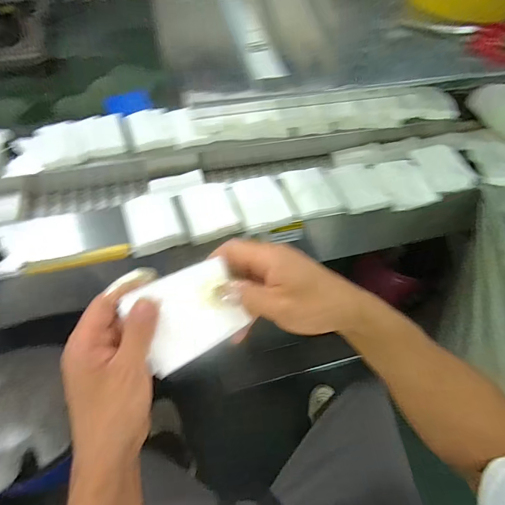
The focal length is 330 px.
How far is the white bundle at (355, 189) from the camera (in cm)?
56.9
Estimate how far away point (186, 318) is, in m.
0.303
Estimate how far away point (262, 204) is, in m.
0.539
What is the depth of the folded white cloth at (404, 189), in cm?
57.6
